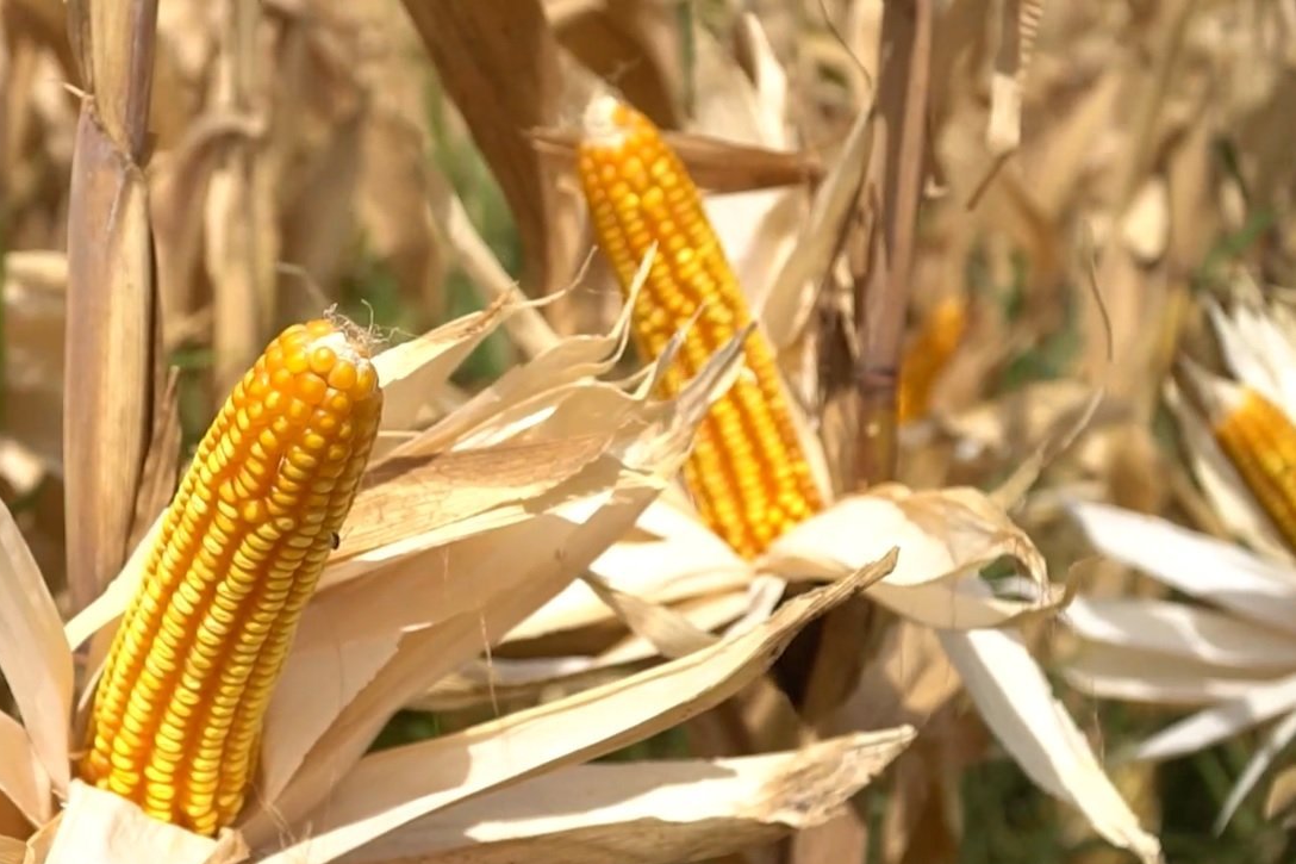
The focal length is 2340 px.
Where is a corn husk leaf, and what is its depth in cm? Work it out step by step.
Location: (537, 739)
Opposite edges: (257, 863), (888, 572)
Size in pixels = sqrt((888 - 257)^2 + (863 - 572)^2) = 695 px
True size: about 20.4 cm
Distance = focal length * true size / size in pixels = 2340 * 20.4 / 695 = 68.7 cm
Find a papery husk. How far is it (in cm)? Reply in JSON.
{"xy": [585, 831], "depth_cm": 68.4}
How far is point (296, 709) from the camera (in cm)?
70.4
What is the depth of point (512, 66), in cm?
88.9
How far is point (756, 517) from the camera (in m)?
0.826
